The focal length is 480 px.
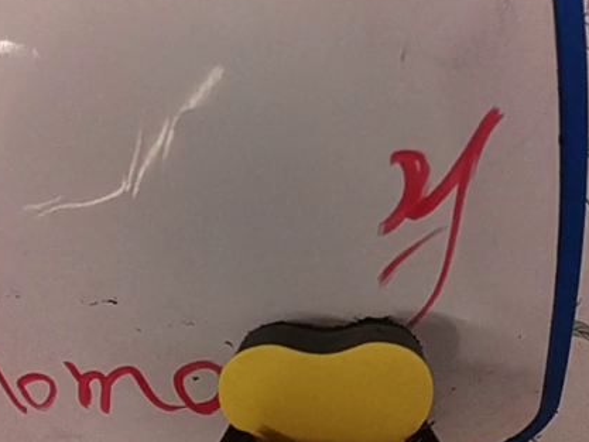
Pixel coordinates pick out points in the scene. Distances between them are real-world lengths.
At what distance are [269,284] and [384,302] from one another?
2.5 cm

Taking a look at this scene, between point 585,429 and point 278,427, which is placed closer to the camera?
point 278,427

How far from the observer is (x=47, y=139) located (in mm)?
86

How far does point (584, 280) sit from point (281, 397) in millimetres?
132

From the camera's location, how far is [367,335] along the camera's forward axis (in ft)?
0.278

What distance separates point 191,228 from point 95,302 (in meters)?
0.032

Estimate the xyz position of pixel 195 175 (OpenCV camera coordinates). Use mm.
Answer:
(-19, -8, 89)

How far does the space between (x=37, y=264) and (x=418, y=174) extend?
0.084 meters

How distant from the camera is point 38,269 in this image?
0.099 meters

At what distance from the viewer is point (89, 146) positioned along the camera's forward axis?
0.087 metres

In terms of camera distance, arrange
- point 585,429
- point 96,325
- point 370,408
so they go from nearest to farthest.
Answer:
point 370,408, point 96,325, point 585,429

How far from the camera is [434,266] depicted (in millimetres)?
97

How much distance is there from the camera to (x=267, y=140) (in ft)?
0.283

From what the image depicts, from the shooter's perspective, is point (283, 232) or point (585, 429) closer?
point (283, 232)

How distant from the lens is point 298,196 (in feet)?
0.298

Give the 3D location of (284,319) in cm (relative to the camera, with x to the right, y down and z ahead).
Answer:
(-0.2, 2.1, 10.2)

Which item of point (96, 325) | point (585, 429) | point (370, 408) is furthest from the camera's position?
point (585, 429)

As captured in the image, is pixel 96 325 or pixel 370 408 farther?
pixel 96 325

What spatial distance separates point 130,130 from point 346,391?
0.201 ft

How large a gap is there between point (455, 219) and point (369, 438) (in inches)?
1.77

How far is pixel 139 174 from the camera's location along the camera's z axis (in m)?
0.090

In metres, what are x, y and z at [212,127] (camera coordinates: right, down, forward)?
(-0.015, -0.017, 0.085)

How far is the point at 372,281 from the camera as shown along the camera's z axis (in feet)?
0.322
